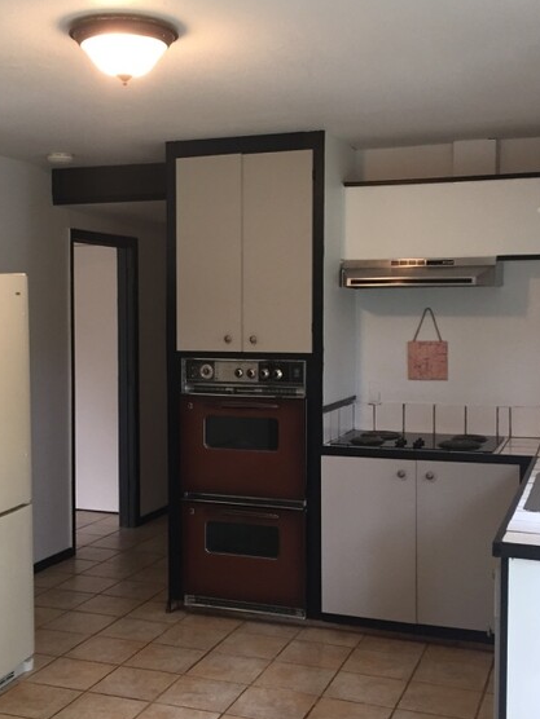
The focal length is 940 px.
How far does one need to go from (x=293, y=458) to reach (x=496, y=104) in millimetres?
1750

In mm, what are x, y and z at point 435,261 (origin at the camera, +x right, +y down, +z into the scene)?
(740, -437, 4237)

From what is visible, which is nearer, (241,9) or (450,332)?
(241,9)

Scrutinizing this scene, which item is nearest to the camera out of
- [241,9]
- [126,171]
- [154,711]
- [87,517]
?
[241,9]

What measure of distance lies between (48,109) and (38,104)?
95 millimetres

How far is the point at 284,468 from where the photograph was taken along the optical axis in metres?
4.32

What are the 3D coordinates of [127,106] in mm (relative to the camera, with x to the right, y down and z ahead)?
(-561, -996, 3665)

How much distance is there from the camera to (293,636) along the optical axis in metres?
4.24

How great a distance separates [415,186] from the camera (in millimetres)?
4332

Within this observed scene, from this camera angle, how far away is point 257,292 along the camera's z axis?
14.1 ft

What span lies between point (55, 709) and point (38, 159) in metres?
2.78

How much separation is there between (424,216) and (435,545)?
4.84ft

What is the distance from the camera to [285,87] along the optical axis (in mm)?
3380

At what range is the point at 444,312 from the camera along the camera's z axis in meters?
4.60

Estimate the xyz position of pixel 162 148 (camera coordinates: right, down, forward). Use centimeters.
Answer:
(-53, -104, 460)

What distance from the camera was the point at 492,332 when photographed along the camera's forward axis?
178 inches

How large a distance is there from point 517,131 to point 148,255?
2825 mm

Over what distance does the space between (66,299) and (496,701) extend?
361 cm

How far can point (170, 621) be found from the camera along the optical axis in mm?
4434

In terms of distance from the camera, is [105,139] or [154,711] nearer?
[154,711]

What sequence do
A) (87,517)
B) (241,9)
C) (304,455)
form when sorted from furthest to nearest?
(87,517), (304,455), (241,9)

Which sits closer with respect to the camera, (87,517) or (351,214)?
(351,214)

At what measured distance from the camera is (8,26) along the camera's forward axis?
2607 millimetres
